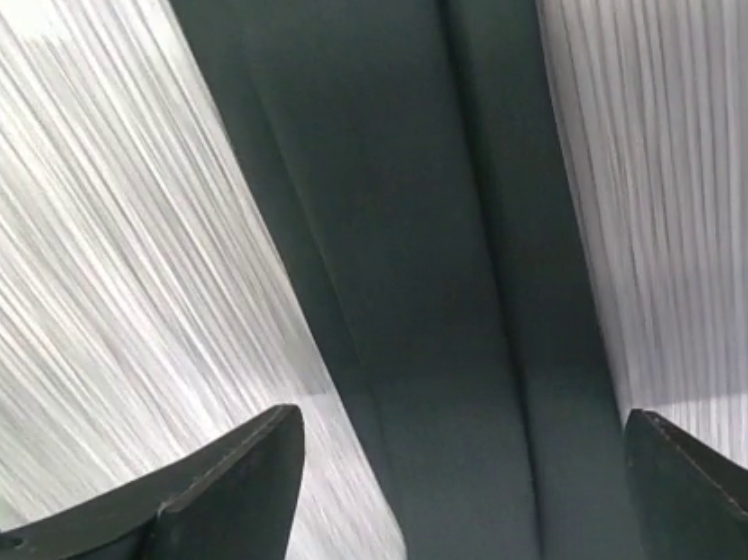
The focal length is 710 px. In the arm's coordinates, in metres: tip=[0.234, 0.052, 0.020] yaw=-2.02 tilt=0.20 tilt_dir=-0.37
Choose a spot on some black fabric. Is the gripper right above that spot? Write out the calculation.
Black fabric: at (364, 35)
Spot straight below the gripper: (461, 385)
Error right in the picture ≈ -0.015 m
Error up in the picture ≈ 0.075 m
Picture right, in the arm's axes = (cos(yaw), sin(yaw)) = (cos(-2.02), sin(-2.02)) = (-0.434, -0.901)
Picture up, in the arm's axes = (-sin(yaw), cos(yaw)) = (0.901, -0.434)
Move = error right × picture right + error up × picture up = -0.015 × (-0.434, -0.901) + 0.075 × (0.901, -0.434) = (0.074, -0.019) m
Target = tip + move = (0.234, 0.052) + (0.074, -0.019) = (0.308, 0.033) m
Distance to move = √(0.074² + (-0.019)²) = 0.076 m
Lined up (within 0.02 m)? 0.076 ≥ 0.02, so no
